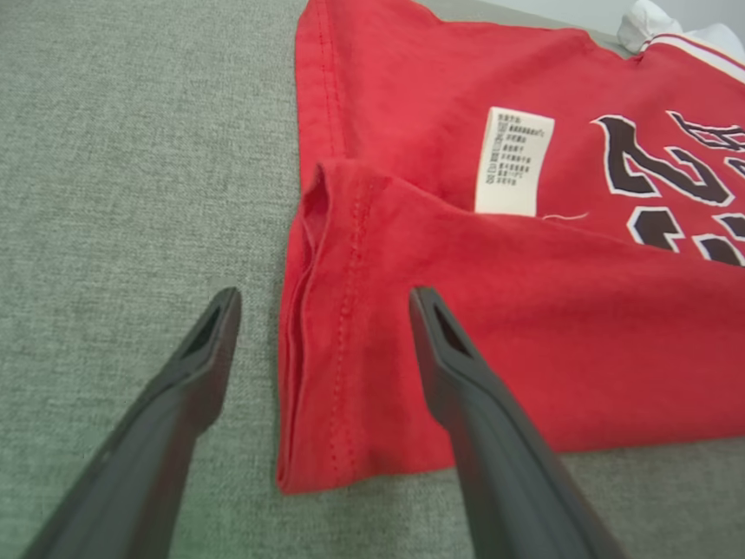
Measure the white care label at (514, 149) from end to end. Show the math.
True span ≈ 3.1 cm
Opposite edges: (502, 213), (522, 112)
Span in the image = √((522 − 502)² + (213 − 112)²) = 103 px
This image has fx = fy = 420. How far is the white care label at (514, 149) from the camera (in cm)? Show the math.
Depth = focal length × true span ÷ span in the image = 420 × 3.1 ÷ 103 = 12.6 cm
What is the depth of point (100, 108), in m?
0.14
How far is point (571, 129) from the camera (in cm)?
17.8
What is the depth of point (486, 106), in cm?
18.3
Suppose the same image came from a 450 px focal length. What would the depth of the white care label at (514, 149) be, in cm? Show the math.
Depth = focal length × true span ÷ span in the image = 450 × 3.1 ÷ 103 = 13.5 cm
